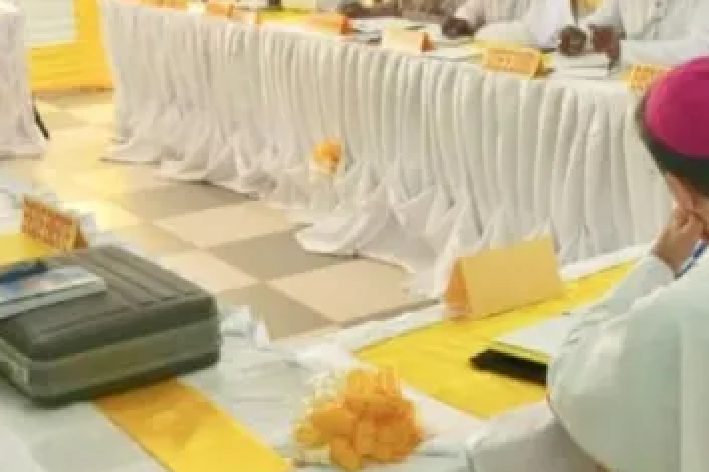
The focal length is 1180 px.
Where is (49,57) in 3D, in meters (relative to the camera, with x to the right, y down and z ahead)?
(-2.20, -1.29, 8.40)

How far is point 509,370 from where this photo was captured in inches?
66.7

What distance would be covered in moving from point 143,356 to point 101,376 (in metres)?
0.07

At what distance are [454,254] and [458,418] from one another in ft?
8.32

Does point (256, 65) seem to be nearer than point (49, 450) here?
No

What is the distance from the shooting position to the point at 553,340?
1732mm

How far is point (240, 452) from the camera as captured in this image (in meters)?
1.47

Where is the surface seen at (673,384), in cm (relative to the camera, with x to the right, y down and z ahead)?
(36, 17, 136)

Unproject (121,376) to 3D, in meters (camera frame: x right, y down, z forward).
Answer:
(-0.32, 0.19, 1.61)

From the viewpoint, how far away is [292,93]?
498cm

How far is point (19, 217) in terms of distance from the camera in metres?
2.56

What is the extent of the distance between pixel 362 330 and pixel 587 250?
75.1 inches

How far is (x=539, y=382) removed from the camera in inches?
65.2

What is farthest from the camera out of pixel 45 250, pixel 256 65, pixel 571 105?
pixel 256 65

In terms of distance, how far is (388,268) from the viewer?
14.5 feet

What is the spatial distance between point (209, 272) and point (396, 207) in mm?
754

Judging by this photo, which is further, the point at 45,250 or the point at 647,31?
the point at 647,31

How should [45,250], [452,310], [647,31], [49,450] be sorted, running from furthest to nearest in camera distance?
1. [647,31]
2. [45,250]
3. [452,310]
4. [49,450]

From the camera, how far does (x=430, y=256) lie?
171 inches

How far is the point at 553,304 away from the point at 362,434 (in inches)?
24.0

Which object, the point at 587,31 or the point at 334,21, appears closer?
the point at 587,31

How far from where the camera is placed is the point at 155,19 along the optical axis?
6016 millimetres

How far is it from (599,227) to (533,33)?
131 centimetres
